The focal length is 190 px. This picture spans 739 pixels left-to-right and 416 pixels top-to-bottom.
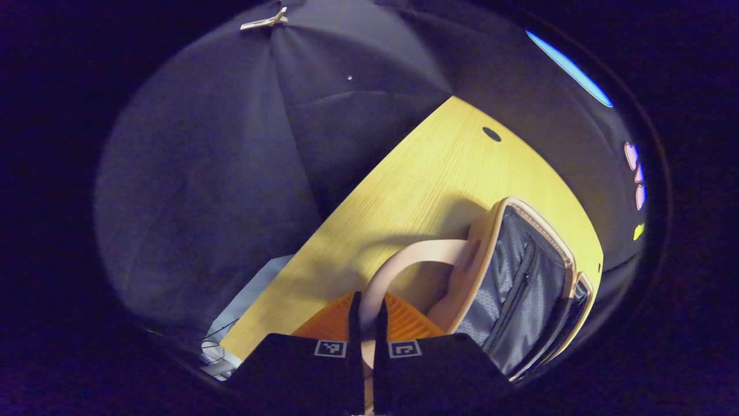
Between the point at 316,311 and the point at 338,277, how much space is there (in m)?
0.047

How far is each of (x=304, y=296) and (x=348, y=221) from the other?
0.104 m

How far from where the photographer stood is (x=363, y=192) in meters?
0.225

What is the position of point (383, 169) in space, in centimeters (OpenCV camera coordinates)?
(2.0, -6.6, 24.7)

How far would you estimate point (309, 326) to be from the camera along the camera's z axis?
0.082m

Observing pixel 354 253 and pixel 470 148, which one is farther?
pixel 470 148

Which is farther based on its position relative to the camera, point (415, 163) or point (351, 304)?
point (415, 163)

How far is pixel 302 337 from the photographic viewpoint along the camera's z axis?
0.063m

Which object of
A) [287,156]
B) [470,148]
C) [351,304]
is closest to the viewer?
[351,304]

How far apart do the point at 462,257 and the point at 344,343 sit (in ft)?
0.417

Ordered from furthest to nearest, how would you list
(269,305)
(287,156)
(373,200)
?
(287,156) > (373,200) > (269,305)

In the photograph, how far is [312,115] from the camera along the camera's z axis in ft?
1.168

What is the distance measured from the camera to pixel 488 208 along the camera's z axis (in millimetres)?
243

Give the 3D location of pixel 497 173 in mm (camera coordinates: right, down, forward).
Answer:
(248, -82, 285)

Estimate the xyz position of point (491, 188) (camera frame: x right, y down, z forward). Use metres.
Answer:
(0.211, -0.045, 0.265)

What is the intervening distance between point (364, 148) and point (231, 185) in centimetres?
36.1

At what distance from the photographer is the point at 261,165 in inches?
13.77

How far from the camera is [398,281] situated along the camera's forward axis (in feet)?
0.572

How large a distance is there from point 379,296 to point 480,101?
612mm

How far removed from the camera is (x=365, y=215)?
0.692ft

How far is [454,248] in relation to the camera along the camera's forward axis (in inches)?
5.76

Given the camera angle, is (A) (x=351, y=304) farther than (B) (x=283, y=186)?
No

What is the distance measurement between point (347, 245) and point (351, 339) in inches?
4.93
